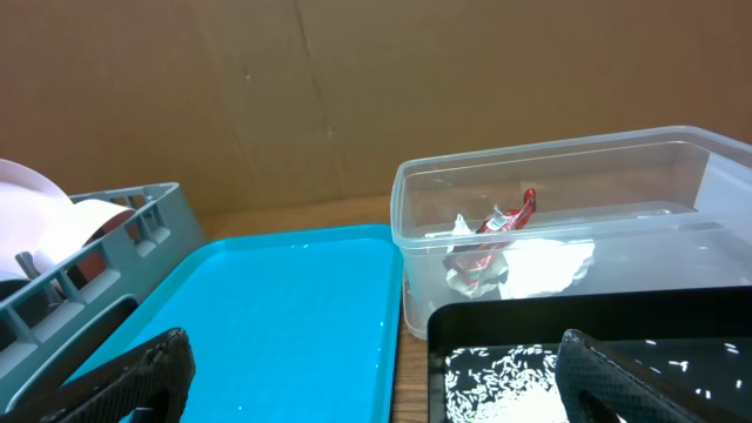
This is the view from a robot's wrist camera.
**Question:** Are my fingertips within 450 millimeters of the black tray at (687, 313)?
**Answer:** yes

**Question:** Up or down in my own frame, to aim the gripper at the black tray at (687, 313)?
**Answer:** down

